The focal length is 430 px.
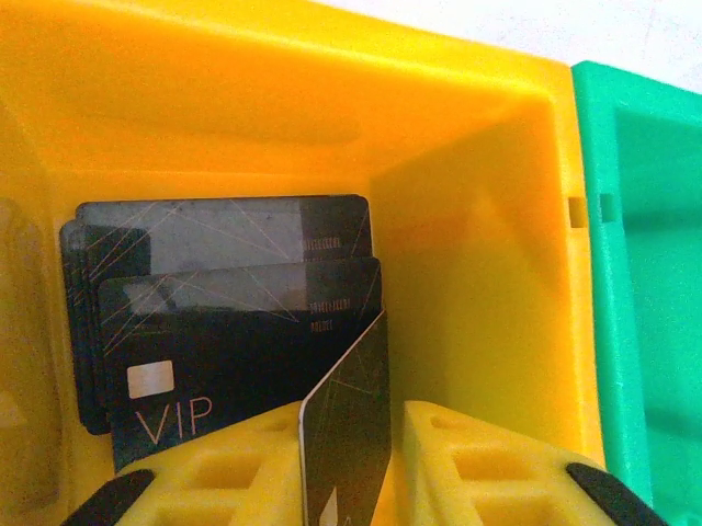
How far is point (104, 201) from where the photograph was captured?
4.26 inches

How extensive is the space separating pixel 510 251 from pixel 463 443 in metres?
0.05

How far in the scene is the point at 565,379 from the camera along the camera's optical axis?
9.3 centimetres

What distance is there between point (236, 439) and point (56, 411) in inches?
2.43

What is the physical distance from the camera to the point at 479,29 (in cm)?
18.7

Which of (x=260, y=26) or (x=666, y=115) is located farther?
(x=666, y=115)

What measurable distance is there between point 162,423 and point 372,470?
5.5cm

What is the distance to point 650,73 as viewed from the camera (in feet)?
0.84

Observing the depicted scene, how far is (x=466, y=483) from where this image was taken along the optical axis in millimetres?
60

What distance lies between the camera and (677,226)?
172 millimetres

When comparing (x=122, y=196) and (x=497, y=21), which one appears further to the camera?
(x=497, y=21)

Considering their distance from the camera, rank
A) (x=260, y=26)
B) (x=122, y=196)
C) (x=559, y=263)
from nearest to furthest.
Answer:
1. (x=260, y=26)
2. (x=559, y=263)
3. (x=122, y=196)

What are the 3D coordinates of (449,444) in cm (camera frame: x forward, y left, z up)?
(7.1, -1.6, -3.0)

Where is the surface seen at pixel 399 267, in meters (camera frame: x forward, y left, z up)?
(0.136, -0.015, -0.002)

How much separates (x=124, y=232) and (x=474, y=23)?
16.6cm

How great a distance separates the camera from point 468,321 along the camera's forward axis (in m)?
0.11

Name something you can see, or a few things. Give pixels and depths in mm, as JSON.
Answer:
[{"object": "black card", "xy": [353, 407], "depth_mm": 97}]

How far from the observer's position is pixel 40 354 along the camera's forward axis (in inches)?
3.86
